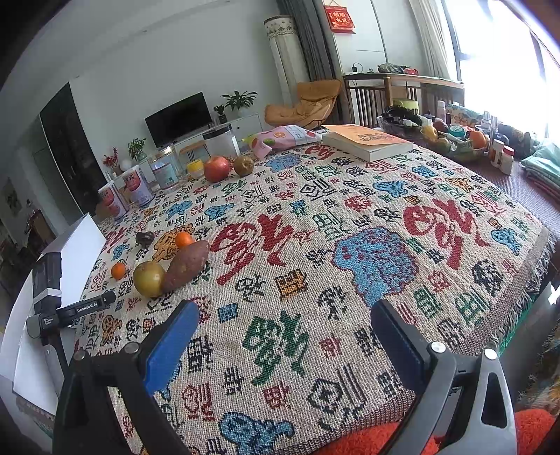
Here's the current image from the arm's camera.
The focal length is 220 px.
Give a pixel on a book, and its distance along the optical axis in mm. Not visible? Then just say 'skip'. [367, 142], 410 millimetres
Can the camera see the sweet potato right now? Yes.
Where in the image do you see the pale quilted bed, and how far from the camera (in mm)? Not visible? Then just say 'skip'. skip
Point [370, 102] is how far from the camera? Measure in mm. Approximately 1668 millimetres.
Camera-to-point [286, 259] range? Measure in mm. Looks like 256 millimetres.
